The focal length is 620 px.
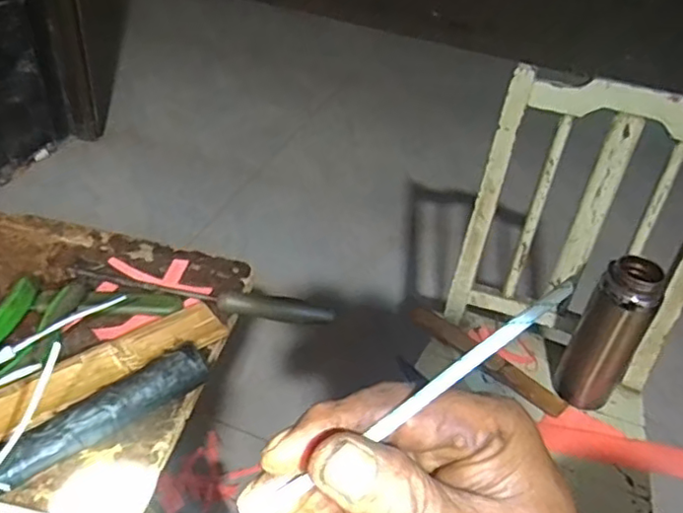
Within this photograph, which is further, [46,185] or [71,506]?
[46,185]

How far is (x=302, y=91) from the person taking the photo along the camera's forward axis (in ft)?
7.42

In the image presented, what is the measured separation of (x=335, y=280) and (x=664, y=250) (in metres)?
0.87

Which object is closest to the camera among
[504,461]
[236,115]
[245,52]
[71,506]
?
[504,461]

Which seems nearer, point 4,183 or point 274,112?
point 4,183

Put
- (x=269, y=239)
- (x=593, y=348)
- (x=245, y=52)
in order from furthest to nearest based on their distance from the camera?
(x=245, y=52)
(x=269, y=239)
(x=593, y=348)

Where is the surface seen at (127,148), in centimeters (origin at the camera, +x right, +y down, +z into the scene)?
(-62.1, -31.3, 180.7)

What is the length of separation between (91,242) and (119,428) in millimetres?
236

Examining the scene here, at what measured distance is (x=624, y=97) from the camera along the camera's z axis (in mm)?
756

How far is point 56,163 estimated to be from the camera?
1.75m

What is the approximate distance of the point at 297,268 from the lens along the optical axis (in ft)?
5.11

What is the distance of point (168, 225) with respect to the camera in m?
1.57

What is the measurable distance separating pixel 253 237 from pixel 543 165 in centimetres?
92.3

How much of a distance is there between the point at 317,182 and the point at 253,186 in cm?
24.5

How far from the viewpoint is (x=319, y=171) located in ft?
6.28

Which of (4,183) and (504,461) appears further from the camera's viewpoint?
(4,183)

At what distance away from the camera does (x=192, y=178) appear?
5.649ft

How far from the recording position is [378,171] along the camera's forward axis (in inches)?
72.12

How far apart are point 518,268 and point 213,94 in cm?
151.6

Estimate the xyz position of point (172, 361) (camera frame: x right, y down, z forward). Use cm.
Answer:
(-12.8, 8.0, 47.3)

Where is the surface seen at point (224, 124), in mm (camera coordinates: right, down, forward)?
(-386, -433, 2048)

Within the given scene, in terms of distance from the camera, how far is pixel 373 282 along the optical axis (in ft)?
5.01

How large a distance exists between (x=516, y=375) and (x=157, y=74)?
1735 mm
